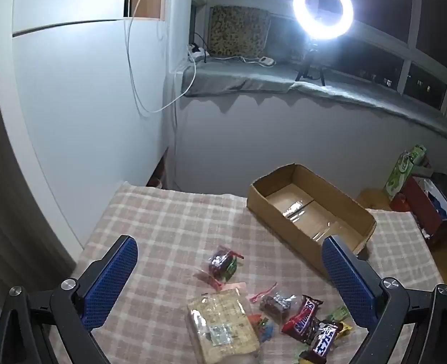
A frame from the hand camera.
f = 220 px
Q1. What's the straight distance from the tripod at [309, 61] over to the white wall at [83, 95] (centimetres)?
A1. 81.2 centimetres or so.

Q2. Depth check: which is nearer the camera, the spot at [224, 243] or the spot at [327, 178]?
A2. the spot at [224, 243]

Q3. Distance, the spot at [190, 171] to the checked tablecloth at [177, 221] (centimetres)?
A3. They're about 57.5 centimetres apart.

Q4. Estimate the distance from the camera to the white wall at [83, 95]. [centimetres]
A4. Around 31.7 centimetres.

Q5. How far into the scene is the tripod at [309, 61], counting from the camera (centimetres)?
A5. That's 75.1 centimetres.

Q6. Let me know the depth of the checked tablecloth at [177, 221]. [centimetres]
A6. Somewhere near 44.8 centimetres.

